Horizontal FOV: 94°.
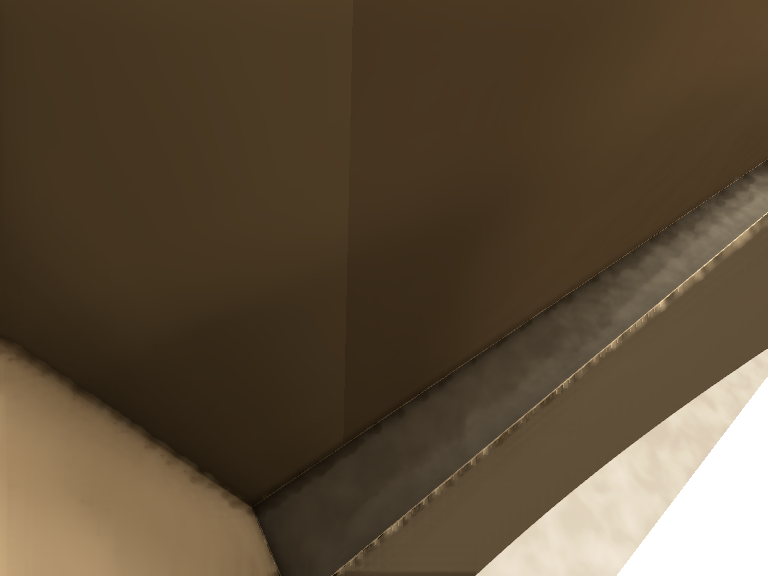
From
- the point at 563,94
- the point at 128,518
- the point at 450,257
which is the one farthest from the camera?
the point at 450,257

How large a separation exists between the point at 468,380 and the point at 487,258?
35.0cm

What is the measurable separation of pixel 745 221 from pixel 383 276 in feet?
4.232

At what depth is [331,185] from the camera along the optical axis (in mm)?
172

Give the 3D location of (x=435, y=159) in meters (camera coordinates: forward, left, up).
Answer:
(0.204, -0.029, 0.072)

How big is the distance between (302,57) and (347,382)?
1.011 ft

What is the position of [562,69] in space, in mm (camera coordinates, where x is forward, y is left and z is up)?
(214, -106, 129)

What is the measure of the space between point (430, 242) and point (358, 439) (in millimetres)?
411

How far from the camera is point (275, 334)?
0.767 feet

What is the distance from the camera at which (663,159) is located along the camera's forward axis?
0.482 m

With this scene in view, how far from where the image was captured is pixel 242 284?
0.604ft

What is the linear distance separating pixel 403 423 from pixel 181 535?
1.362 feet

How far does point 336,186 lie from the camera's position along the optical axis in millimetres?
174

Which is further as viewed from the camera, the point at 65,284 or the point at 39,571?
the point at 65,284

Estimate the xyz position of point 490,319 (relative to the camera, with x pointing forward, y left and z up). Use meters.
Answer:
(0.547, -0.161, -0.048)

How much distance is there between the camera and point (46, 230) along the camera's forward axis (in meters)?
0.115

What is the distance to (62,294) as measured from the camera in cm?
13.3

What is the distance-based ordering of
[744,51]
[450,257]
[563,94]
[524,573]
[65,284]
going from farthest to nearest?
[524,573]
[744,51]
[450,257]
[563,94]
[65,284]

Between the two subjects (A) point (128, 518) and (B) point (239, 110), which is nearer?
(B) point (239, 110)

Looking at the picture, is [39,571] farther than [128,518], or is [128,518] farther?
[128,518]

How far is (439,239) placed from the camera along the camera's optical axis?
0.273 metres

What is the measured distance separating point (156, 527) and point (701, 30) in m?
0.497

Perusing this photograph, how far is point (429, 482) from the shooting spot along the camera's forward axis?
1.772ft
